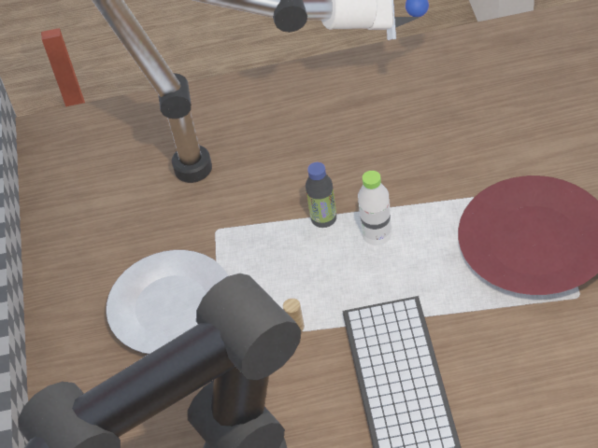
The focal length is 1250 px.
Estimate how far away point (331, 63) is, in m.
2.48
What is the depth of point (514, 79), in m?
2.39
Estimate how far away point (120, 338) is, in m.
2.09
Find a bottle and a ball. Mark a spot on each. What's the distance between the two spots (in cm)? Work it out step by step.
Bottle: pixel (375, 210), depth: about 210.2 cm
Ball: pixel (417, 7), depth: about 210.0 cm
Offset in the image plane: about 34.8 cm
Depth offset = 210.2 - 210.0 = 0.2 cm
Straight-line distance = sqrt(offset in the image plane^2 + depth offset^2) = sqrt(34.8^2 + 0.2^2) = 34.8 cm
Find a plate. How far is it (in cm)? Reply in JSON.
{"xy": [532, 234], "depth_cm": 214.6}
